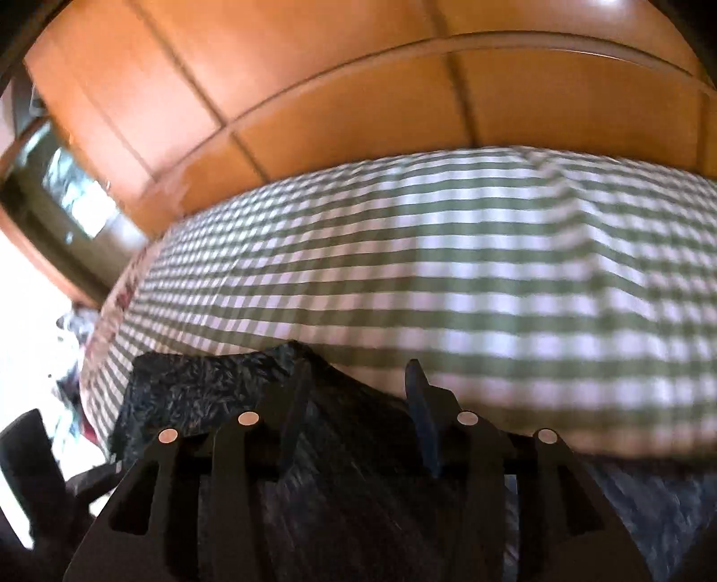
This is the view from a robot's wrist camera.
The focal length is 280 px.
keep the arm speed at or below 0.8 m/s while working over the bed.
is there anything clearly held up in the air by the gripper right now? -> no, nothing clearly lifted
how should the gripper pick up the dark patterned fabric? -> pinch a raised fold and lift gently
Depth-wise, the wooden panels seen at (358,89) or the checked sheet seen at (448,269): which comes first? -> the checked sheet
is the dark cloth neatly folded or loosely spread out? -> loosely spread and rumpled
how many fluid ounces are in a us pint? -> there are 16 us fluid ounces in a us pint.
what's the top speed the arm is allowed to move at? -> the arm can move at up to 0.8 m/s.
